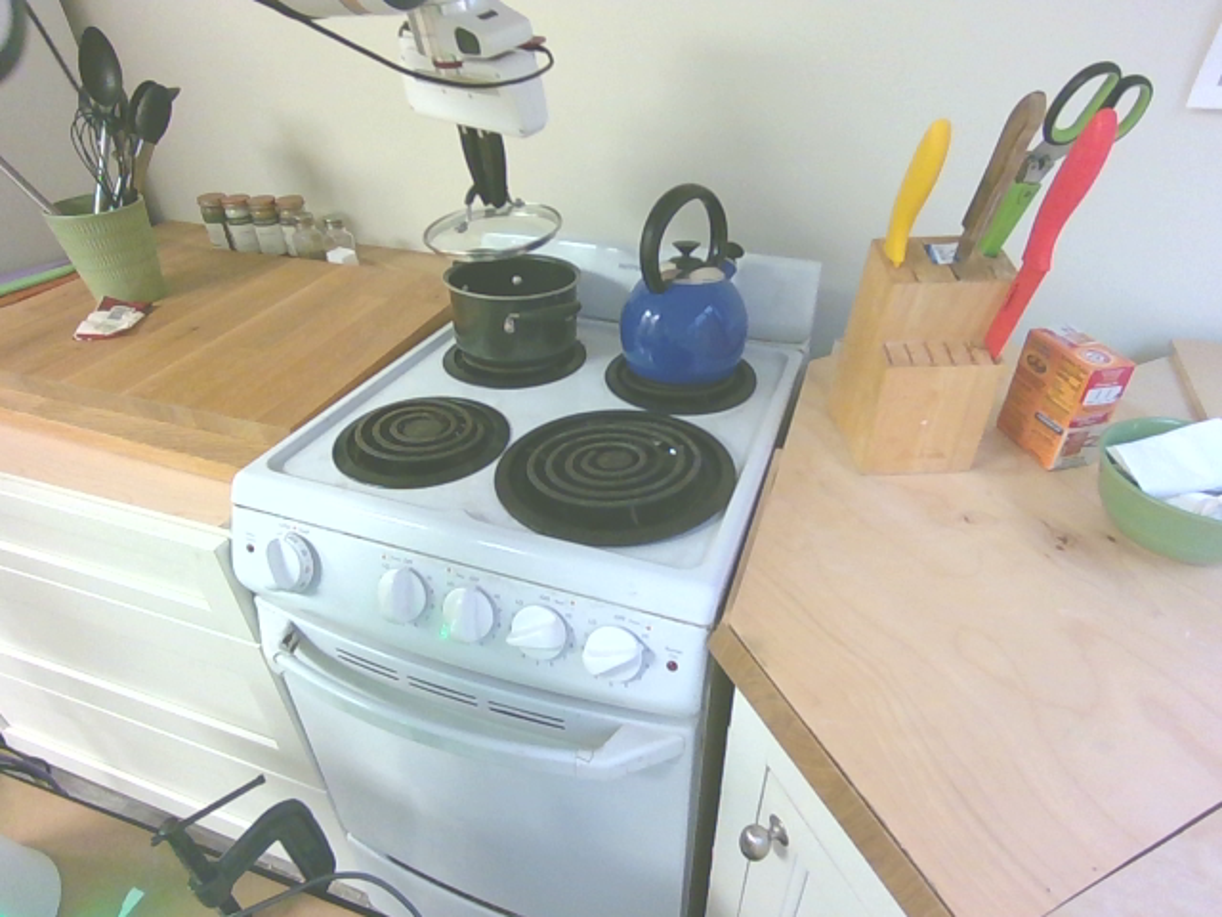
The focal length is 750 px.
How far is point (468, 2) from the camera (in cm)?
71.7
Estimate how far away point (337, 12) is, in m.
0.679
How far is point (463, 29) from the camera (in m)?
0.710
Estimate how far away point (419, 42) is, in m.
0.748
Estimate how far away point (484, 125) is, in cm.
79.3
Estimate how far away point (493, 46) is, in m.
0.707
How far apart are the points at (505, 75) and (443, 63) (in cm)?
8.6
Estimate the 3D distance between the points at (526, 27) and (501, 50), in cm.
3.8
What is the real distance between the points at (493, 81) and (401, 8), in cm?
11.6
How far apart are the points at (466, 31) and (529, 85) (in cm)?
7.3
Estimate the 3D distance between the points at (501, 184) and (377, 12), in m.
0.231
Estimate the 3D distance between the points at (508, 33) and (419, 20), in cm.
9.3
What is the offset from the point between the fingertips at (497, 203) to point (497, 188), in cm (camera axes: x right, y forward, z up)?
0.4, -2.4, 1.0
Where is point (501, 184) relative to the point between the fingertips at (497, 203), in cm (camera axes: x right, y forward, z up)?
0.8, -2.2, 1.4
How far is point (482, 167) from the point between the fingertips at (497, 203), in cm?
4.9
